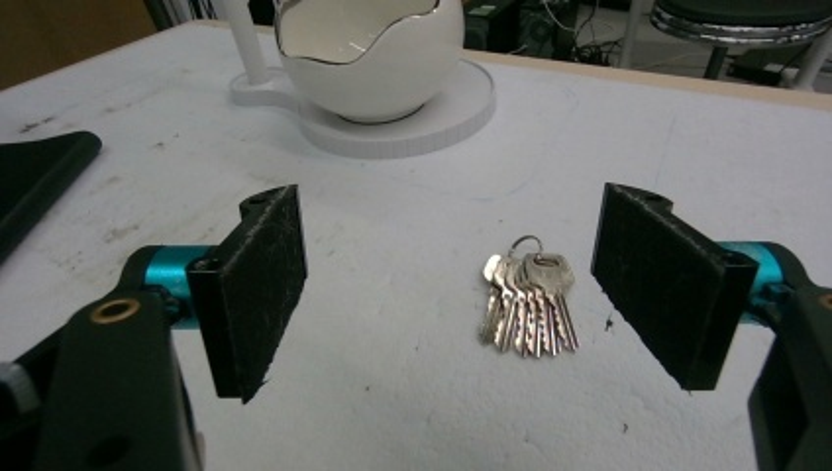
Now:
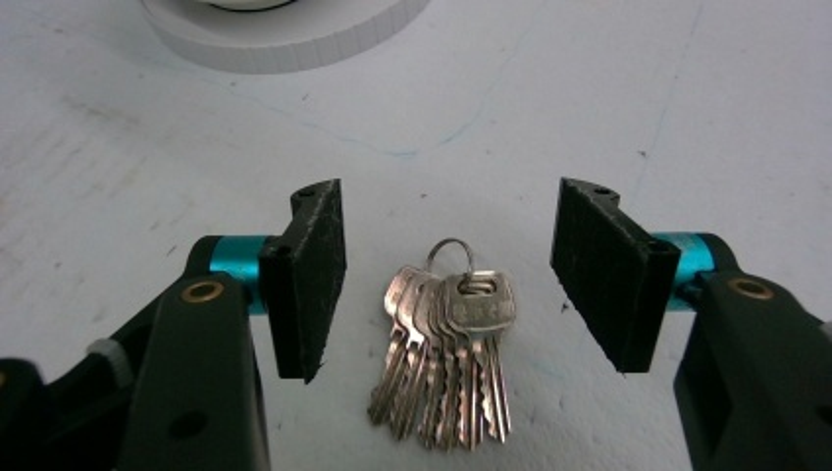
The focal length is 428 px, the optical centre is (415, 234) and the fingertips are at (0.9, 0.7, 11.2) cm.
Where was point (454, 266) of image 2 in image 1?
[530, 250]
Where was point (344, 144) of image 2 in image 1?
[442, 195]
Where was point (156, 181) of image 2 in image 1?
[316, 216]
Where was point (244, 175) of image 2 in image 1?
[375, 213]
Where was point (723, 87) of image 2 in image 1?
[696, 160]
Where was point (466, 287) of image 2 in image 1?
[538, 260]
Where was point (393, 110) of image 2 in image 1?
[473, 177]
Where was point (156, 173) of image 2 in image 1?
[315, 212]
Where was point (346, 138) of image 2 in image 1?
[443, 192]
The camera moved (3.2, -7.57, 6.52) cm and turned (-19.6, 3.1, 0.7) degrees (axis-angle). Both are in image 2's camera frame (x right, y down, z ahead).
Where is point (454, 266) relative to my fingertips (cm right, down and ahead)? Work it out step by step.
Same point in image 1: (530, 250)
Lens distortion: small
Corrected for the turn = (530, 250) rotated by (19.6, -3.1, -0.7) degrees = (509, 99)
Disparity in y = 99 − 266 = -167 px
Pixels from centre = 99 − 234 = -135 px
Depth = (focal length × move down − pixels from centre × move ahead) ÷ disparity = (428 × (-7.57) − (-135) × 6.52) ÷ (-167) = (-3239.96 − (-880.2)) ÷ (-167) = -2359.76 ÷ (-167) = 14.1 cm
Right of the camera = (x − centre x) × depth ÷ focal length = (454 − 415) × 14.1 ÷ 428 = 1.3 cm
Down from the camera = (y − centre y) × depth ÷ focal length = (266 − 234) × 14.1 ÷ 428 = 1.1 cm
Offset = (right, down, depth) − fingertips = (1.3, 1.1, 14.1) − (0.9, 0.7, 11.2) = (0.4, 0.4, 2.9) cm
Would closing now pinch that exact spot? no
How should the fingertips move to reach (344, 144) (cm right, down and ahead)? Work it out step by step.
Same point in image 1: (442, 195)
Lens distortion: small
Corrected for the turn = (442, 195) rotated by (19.6, -3.1, -0.7) degrees = (419, 36)
Disparity in y = 36 − 144 = -108 px
Pixels from centre = 36 − 234 = -198 px
Depth = (focal length × move down − pixels from centre × move ahead) ÷ disparity = (428 × (-7.57) − (-198) × 6.52) ÷ (-108) = (-3239.96 − (-1290.96)) ÷ (-108) = -1949 ÷ (-108) = 18.0 cm
Right of the camera = (x − centre x) × depth ÷ focal length = (344 − 415) × 18.0 ÷ 428 = -3.0 cm
Down from the camera = (y − centre y) × depth ÷ focal length = (144 − 234) × 18.0 ÷ 428 = -3.8 cm
Offset = (right, down, depth) − fingertips = (-3.0, -3.8, 18.0) − (0.9, 0.7, 11.2) = (-3.9, -4.5, 6.8) cm
Would closing now pinch that exact spot? no
